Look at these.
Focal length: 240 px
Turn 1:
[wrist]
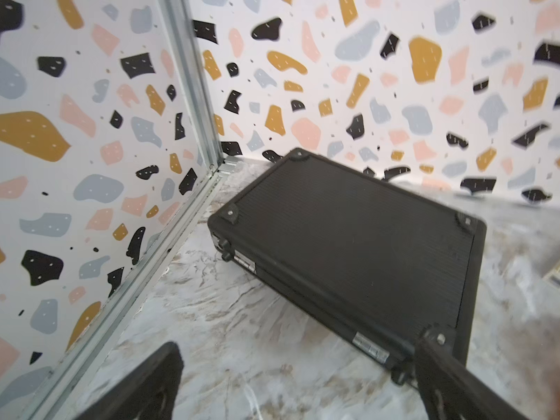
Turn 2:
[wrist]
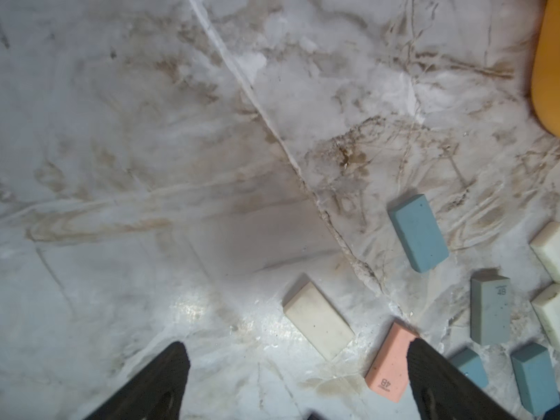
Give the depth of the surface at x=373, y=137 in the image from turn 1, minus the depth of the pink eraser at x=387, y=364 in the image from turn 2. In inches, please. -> 10.7
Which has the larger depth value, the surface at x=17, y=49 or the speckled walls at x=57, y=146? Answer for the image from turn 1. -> speckled walls at x=57, y=146
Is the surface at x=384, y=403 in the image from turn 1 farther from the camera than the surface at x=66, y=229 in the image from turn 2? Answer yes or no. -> Yes.
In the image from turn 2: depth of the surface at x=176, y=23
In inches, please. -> 5.7
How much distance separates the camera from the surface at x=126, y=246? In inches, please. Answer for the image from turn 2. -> 5.8
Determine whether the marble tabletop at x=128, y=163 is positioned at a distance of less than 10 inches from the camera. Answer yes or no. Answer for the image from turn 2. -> Yes.
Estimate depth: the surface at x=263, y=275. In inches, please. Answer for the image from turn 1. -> 11.1
